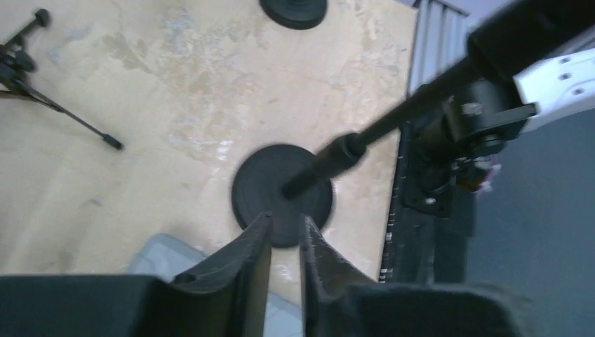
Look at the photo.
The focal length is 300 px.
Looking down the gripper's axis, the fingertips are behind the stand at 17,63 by 191 millimetres.
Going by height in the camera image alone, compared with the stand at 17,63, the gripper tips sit lower.
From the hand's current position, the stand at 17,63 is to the left.
